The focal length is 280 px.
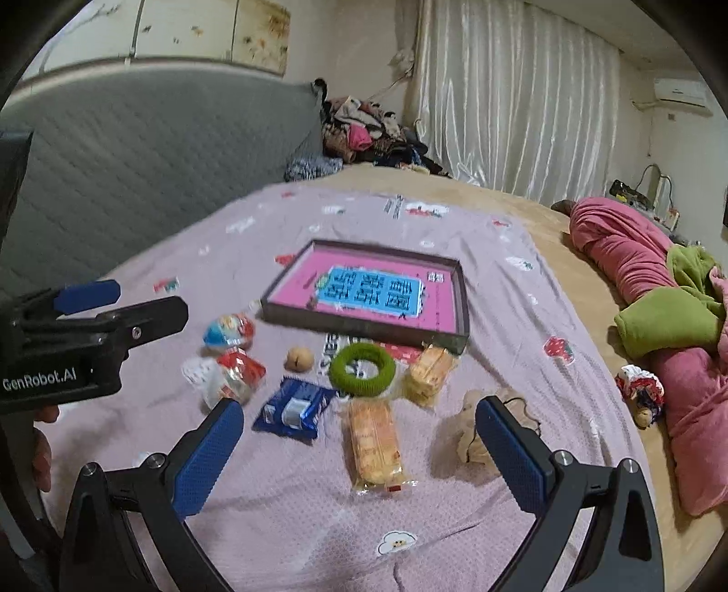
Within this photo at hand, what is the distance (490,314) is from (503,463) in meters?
0.400

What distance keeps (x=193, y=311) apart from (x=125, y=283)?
235 mm

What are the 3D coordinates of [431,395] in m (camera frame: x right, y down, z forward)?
(0.076, 0.084, 0.291)

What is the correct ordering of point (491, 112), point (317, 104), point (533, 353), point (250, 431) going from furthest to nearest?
point (491, 112) → point (317, 104) → point (533, 353) → point (250, 431)

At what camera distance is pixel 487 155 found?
207.4 cm

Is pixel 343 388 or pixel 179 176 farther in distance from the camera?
pixel 179 176

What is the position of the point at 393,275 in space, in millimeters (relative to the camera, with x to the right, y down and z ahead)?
(61, -81, 522)

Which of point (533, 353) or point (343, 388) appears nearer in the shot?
point (343, 388)

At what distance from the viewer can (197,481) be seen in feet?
0.218

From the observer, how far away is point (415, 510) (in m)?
0.199

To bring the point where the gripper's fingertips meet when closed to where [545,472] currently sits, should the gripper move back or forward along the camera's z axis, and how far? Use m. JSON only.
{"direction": "back", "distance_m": 0.071}

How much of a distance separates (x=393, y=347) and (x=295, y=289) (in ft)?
0.661

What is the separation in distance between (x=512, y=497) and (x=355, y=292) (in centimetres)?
38.1

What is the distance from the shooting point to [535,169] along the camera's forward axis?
2063 millimetres

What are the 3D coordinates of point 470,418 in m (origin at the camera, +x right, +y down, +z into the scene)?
(0.095, 0.088, 0.221)

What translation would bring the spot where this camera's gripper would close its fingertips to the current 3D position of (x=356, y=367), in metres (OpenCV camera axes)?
(-0.007, 0.025, 0.213)

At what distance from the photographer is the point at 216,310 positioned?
40.7 centimetres

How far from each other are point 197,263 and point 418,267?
0.463m

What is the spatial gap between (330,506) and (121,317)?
210 mm

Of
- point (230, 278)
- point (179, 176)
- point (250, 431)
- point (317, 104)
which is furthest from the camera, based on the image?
point (317, 104)

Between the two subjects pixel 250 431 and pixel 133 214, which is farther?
pixel 133 214

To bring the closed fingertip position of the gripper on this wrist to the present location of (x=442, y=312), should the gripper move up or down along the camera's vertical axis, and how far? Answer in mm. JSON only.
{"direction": "up", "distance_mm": 45}

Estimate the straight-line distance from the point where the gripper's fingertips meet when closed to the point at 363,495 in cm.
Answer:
14.2

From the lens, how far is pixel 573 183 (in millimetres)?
2026

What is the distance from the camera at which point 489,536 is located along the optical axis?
174mm

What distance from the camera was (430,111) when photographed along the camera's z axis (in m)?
1.996

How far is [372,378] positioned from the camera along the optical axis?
304 mm
